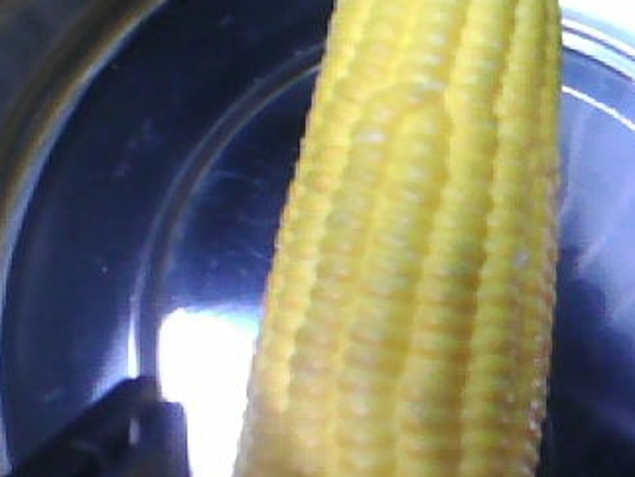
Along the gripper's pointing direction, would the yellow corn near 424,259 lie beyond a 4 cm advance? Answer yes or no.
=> No.
